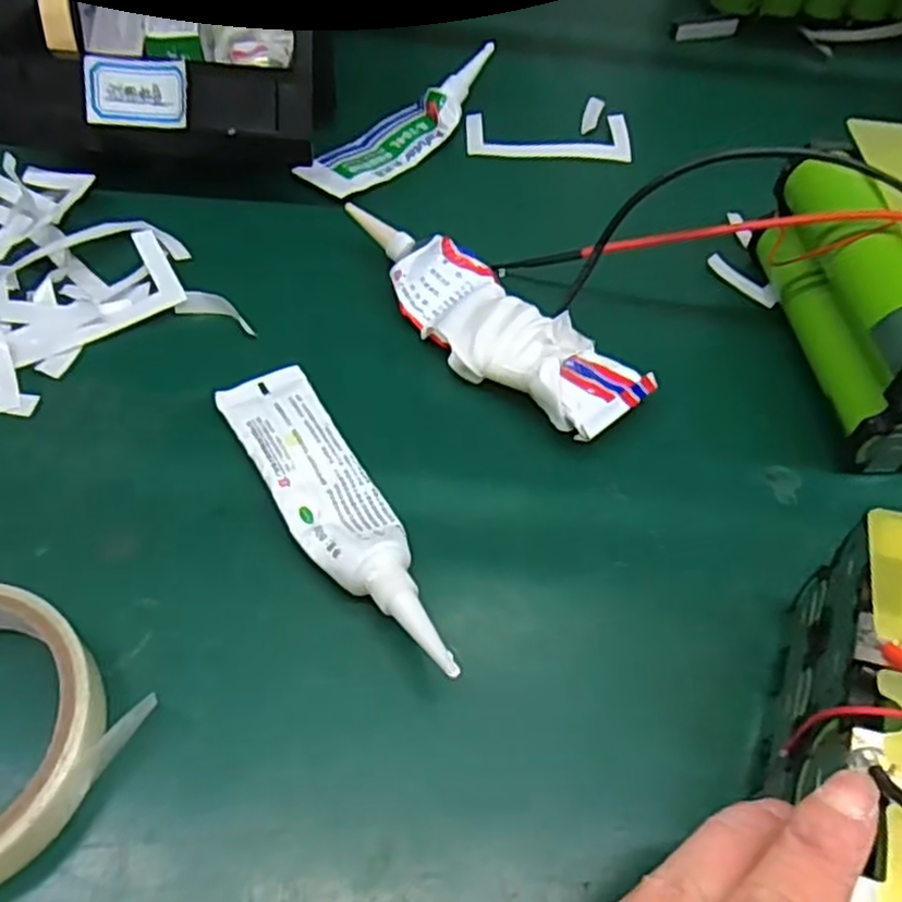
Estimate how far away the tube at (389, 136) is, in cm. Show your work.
Edge pixels: (295, 175), (495, 45)
Actual size ≈ 13.8 cm
Apparent size = √((495 − 295)² + (175 − 45)²) = 239 px
Focal length ≈ 770 px
Depth = focal length × actual size / apparent size = 770 × 13.8 / 239 = 44.5 cm
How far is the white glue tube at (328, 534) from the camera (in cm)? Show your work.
Edge pixels: (255, 378), (450, 678)
Actual size ≈ 13.4 cm
Apparent size = √((450 − 255)² + (678 − 378)²) = 358 px
Depth = focal length × actual size / apparent size = 770 × 13.4 / 358 = 28.8 cm
